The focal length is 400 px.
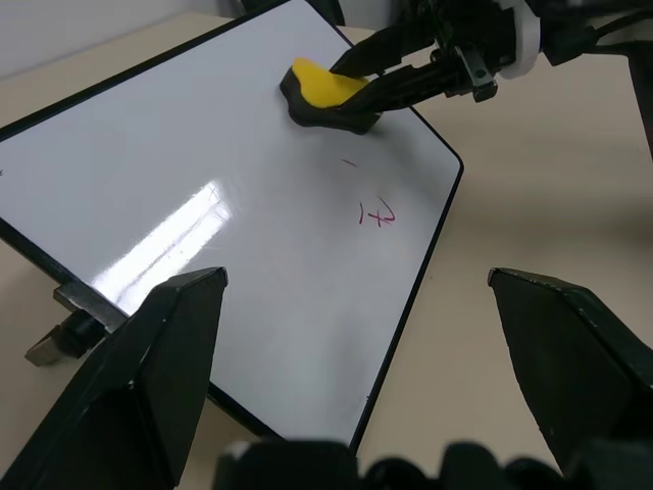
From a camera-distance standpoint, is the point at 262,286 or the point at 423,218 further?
the point at 423,218

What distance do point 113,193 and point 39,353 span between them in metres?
0.095

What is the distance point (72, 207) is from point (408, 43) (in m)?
0.215

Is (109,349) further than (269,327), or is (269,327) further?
(269,327)

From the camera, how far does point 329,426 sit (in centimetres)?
18.0

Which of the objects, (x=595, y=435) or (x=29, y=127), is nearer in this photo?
(x=595, y=435)

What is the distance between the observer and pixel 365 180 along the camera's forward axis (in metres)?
0.265

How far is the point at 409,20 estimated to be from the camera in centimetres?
25.0

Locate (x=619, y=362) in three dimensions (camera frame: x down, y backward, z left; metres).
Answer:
(0.018, -0.062, -0.046)

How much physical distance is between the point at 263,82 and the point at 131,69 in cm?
7.9

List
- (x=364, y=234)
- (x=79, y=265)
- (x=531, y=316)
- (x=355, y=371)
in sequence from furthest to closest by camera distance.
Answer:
(x=364, y=234) > (x=355, y=371) > (x=79, y=265) > (x=531, y=316)

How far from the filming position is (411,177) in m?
0.296

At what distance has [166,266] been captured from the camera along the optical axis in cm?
16.7

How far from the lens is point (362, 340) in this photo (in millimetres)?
211

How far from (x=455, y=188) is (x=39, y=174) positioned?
0.909 ft

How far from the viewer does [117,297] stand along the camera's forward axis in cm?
15.1

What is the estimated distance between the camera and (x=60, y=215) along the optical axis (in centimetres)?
15.1

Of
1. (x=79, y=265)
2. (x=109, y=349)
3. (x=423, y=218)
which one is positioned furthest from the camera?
(x=423, y=218)

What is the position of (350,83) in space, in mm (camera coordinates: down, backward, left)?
(-109, -264, -16)

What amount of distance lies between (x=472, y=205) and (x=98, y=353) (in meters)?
0.308

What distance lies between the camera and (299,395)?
0.584ft

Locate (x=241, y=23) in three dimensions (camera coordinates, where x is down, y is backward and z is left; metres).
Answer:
(-0.148, -0.262, 0.056)

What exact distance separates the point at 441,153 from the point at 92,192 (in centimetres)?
26.3
